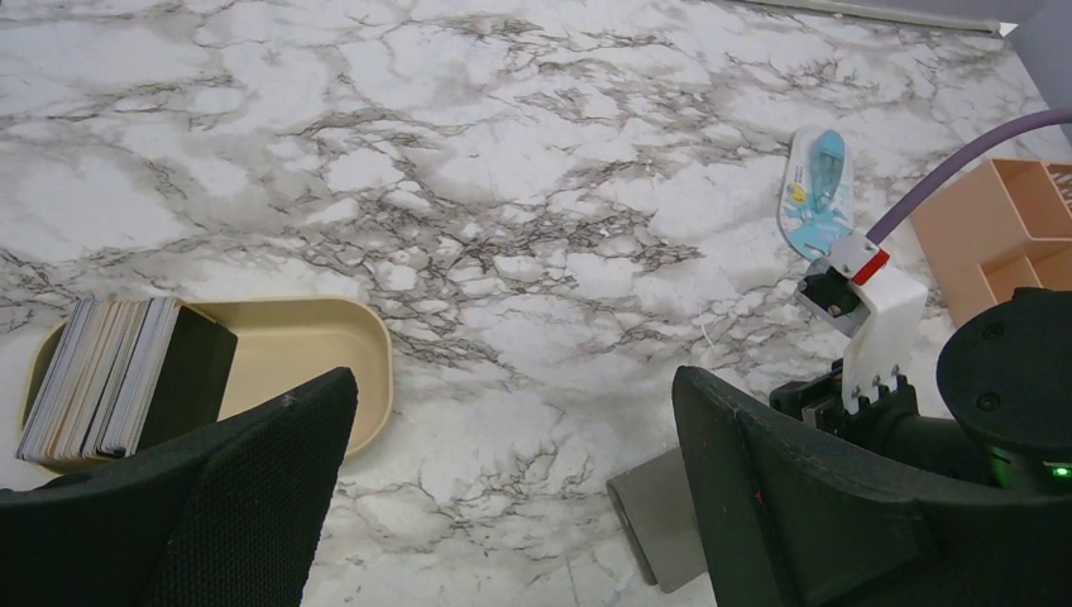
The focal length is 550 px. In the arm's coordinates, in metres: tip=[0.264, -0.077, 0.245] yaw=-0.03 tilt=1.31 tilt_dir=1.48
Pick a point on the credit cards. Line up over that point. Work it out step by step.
Credit cards: pixel (99, 374)
Where the gripper would land: (449, 484)
Error right in the image ≈ -0.189 m
Error up in the image ≈ 0.043 m
Image right, in the arm's axes = (cos(yaw), sin(yaw)) = (cos(-0.03), sin(-0.03)) = (1.000, -0.030)
Image up, in the arm's axes = (-sin(yaw), cos(yaw)) = (0.030, 1.000)
Move = error right × image right + error up × image up = -0.189 × (1.000, -0.030) + 0.043 × (0.030, 1.000) = (-0.188, 0.049) m
Target = tip + move = (0.264, -0.077) + (-0.188, 0.049) = (0.076, -0.028) m
Length of the move = √((-0.188)² + 0.049²) = 0.194 m
Lined up to begin with (within 0.02 m)? 0.194 ≥ 0.02, so no
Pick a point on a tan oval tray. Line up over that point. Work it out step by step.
Tan oval tray: pixel (316, 342)
Where the gripper would land: (449, 484)
Error right in the image ≈ -0.095 m
Error up in the image ≈ 0.089 m
Image right, in the arm's axes = (cos(yaw), sin(yaw)) = (cos(-0.03), sin(-0.03)) = (1.000, -0.030)
Image up, in the arm's axes = (-sin(yaw), cos(yaw)) = (0.030, 1.000)
Move = error right × image right + error up × image up = -0.095 × (1.000, -0.030) + 0.089 × (0.030, 1.000) = (-0.092, 0.092) m
Target = tip + move = (0.264, -0.077) + (-0.092, 0.092) = (0.172, 0.015) m
Length of the move = √((-0.092)² + 0.092²) = 0.130 m
Lined up to begin with (within 0.02 m)? 0.130 ≥ 0.02, so no
